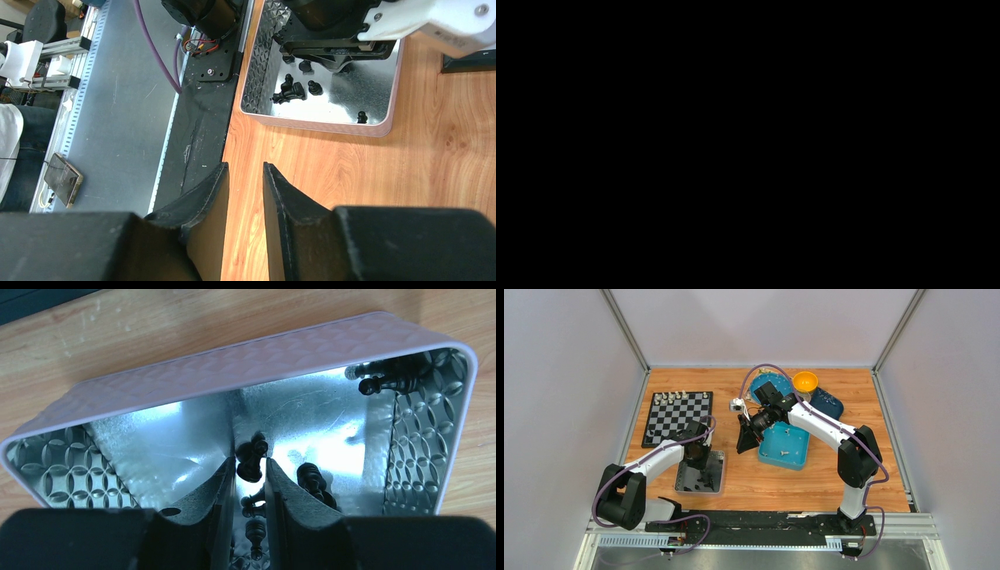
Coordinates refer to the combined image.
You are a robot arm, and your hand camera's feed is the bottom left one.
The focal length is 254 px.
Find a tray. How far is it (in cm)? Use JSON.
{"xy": [234, 362], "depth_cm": 9.7}
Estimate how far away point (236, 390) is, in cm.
13.2
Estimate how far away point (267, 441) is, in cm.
15.1
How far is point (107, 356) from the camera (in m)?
0.121
